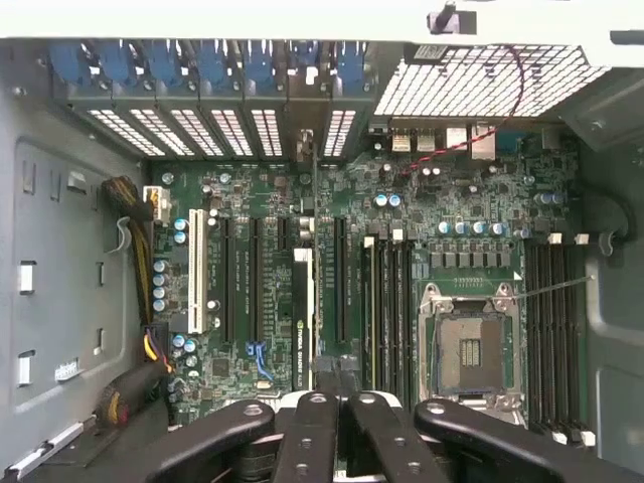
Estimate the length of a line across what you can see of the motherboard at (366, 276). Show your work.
Physical size ≈ 27.1 cm
Opposite edges: (153, 282), (525, 273)
Size in the image = √((525 − 153)² + (282 − 273)²) = 372 px
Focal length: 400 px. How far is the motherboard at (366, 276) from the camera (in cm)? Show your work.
Distance = focal length × physical size ÷ size in the image = 400 × 27.1 ÷ 372 = 29.1 cm
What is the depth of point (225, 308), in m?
0.282
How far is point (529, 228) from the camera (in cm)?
29.6
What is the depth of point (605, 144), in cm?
24.3
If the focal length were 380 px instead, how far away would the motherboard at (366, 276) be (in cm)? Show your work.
Distance = focal length × physical size ÷ size in the image = 380 × 27.1 ÷ 372 = 27.7 cm
